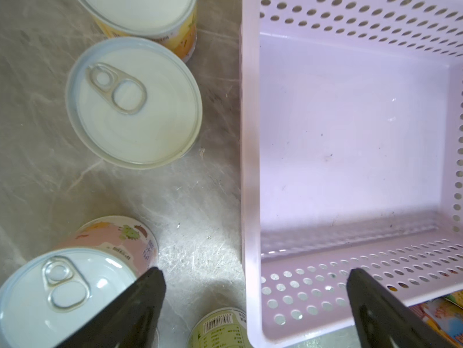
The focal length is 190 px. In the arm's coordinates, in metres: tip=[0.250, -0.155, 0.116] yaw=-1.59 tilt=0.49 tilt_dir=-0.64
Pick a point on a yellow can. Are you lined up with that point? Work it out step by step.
Yellow can: at (161, 21)
Spot straight below the gripper: (221, 212)
Error right in the picture ≈ -0.044 m
Error up in the picture ≈ 0.136 m
Picture right, in the arm's axes = (cos(yaw), sin(yaw)) = (cos(-1.59), sin(-1.59)) = (-0.019, -1.000)
Picture up, in the arm's axes = (-sin(yaw), cos(yaw)) = (1.000, -0.019)
Move = error right × picture right + error up × picture up = -0.044 × (-0.019, -1.000) + 0.136 × (1.000, -0.019) = (0.137, 0.041) m
Target = tip + move = (0.250, -0.155) + (0.137, 0.041) = (0.387, -0.114) m
Length of the move = √(0.137² + 0.041²) = 0.143 m
Lined up (within 0.02 m)? 0.143 ≥ 0.02, so no
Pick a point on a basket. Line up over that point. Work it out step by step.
Basket: at (385, 170)
Spot straight below the gripper: (221, 212)
Error right in the picture ≈ 0.221 m
Error up in the picture ≈ 0.033 m
Picture right, in the arm's axes = (cos(yaw), sin(yaw)) = (cos(-1.59), sin(-1.59)) = (-0.019, -1.000)
Picture up, in the arm's axes = (-sin(yaw), cos(yaw)) = (1.000, -0.019)
Move = error right × picture right + error up × picture up = 0.221 × (-0.019, -1.000) + 0.033 × (1.000, -0.019) = (0.029, -0.222) m
Target = tip + move = (0.250, -0.155) + (0.029, -0.222) = (0.279, -0.377) m
Length of the move = √(0.029² + (-0.222)²) = 0.224 m
Lined up before the move (within 0.02 m)? 0.224 ≥ 0.02, so no
